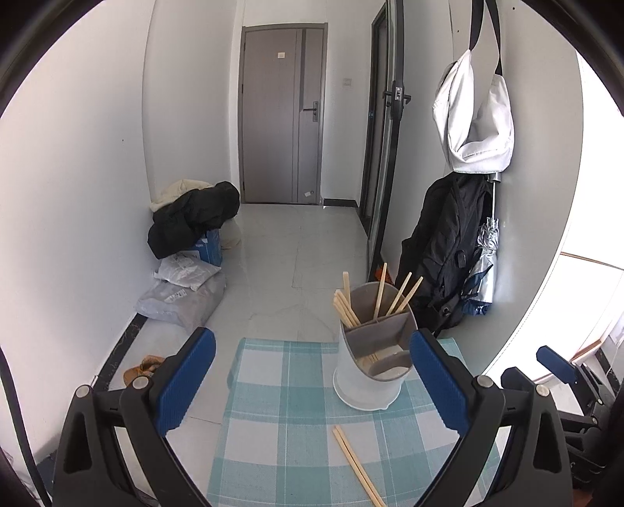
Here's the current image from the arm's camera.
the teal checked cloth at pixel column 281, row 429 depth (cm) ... 29
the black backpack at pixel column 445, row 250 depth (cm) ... 47
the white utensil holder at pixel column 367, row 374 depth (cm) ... 27
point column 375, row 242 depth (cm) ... 108
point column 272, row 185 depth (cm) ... 241
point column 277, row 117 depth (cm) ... 201
